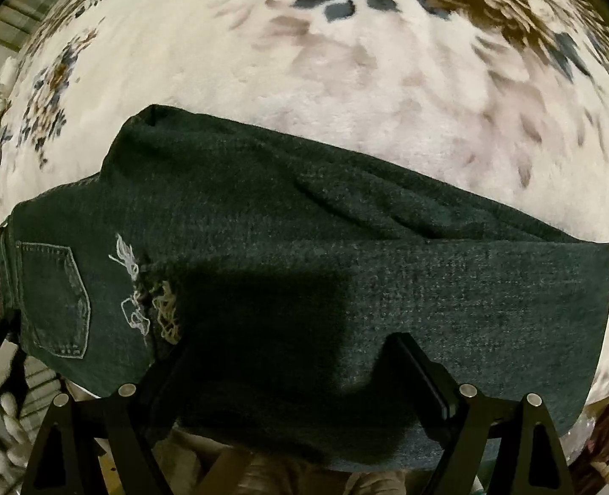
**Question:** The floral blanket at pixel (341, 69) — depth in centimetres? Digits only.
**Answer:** 11.5

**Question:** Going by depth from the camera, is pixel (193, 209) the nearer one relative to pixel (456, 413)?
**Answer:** no

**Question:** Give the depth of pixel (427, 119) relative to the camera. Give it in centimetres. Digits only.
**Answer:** 11.3

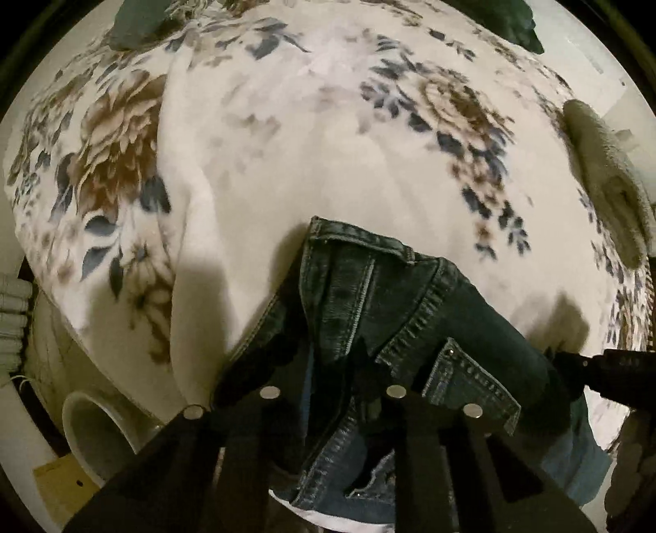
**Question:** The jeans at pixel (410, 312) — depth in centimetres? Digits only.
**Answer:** 11.8

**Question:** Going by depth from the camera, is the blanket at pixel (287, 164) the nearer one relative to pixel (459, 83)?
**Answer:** yes

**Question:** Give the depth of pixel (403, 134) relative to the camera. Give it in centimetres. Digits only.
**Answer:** 14.2

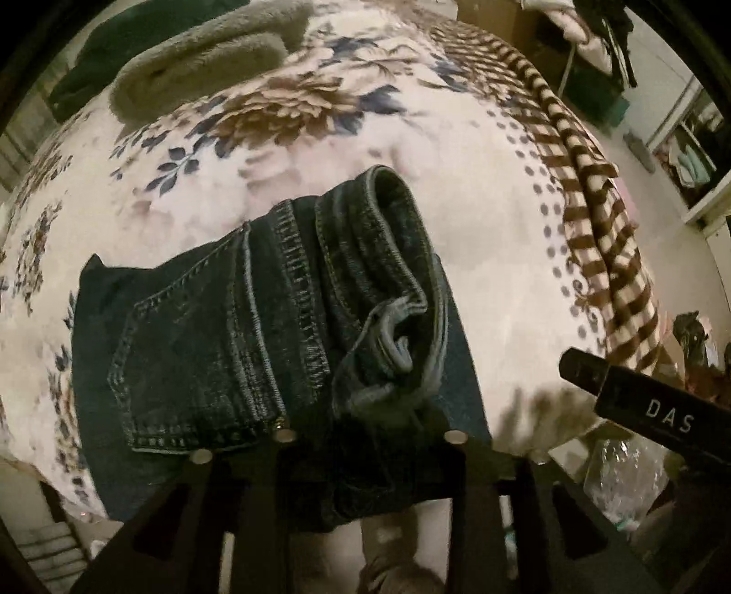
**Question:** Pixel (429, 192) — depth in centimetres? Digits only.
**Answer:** 18.5

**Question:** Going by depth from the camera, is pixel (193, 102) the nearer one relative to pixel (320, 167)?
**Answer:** no

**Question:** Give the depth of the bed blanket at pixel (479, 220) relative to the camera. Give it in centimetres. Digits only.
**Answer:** 18.4

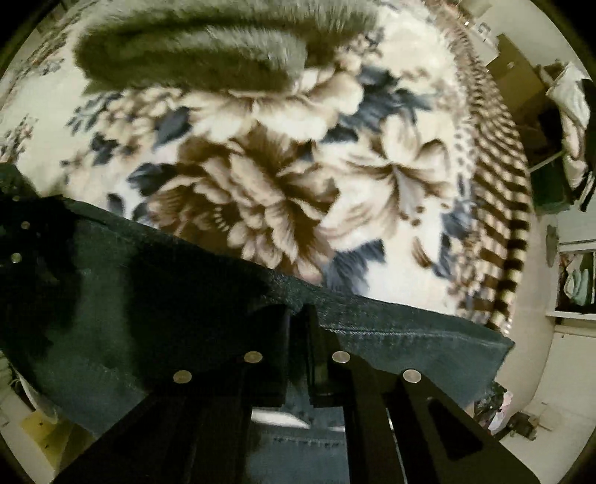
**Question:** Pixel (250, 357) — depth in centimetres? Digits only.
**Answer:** 8.0

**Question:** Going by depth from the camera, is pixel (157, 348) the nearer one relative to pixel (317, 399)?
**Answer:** no

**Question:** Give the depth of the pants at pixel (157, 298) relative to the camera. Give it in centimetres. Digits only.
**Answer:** 11.2

